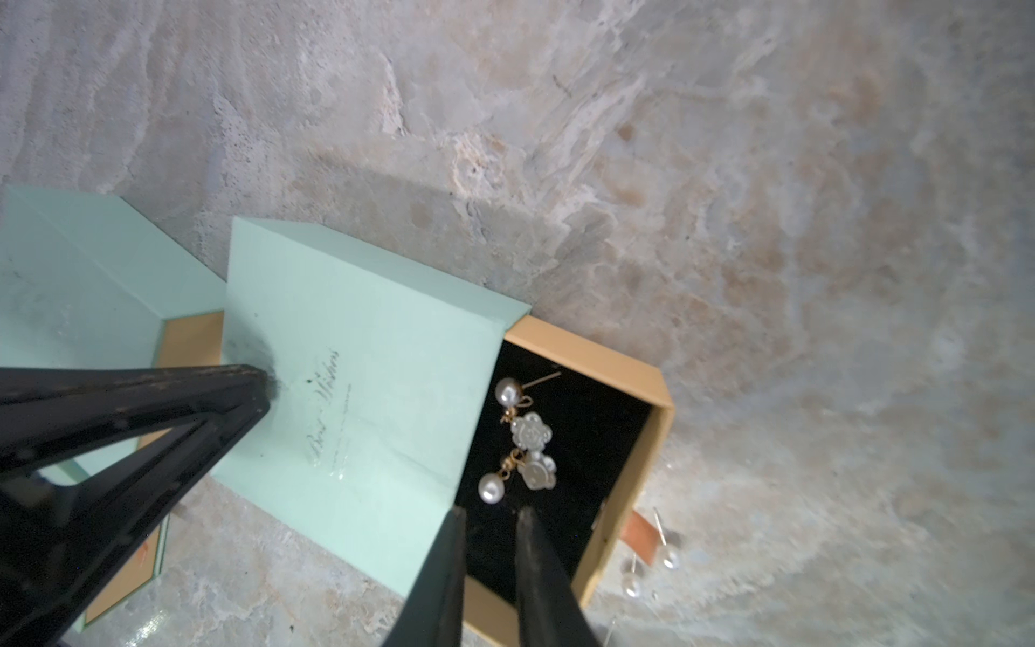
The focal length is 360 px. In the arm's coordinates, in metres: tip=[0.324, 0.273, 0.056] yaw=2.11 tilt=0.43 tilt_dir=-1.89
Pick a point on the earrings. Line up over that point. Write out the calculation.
Earrings: pixel (526, 436)
Spot straight below the gripper: (515, 487)
Offset right in the picture ~ 0.004 m
Offset up in the picture ~ 0.016 m
Picture right, in the arm's axes = (cos(yaw), sin(yaw)) = (cos(2.11), sin(2.11)) = (-0.513, 0.858)
Picture up, in the arm's axes = (-sin(yaw), cos(yaw)) = (-0.858, -0.513)
Move = offset right * picture right + offset up * picture up = 0.004 * (-0.513, 0.858) + 0.016 * (-0.858, -0.513) = (-0.016, -0.005) m
Target = tip + move = (0.324, 0.273) + (-0.016, -0.005) = (0.308, 0.268) m
Length of the move = sqrt((-0.016)**2 + (-0.005)**2) = 0.017 m
Lined up to begin with (within 0.02 m)? 0.017 < 0.02, so yes
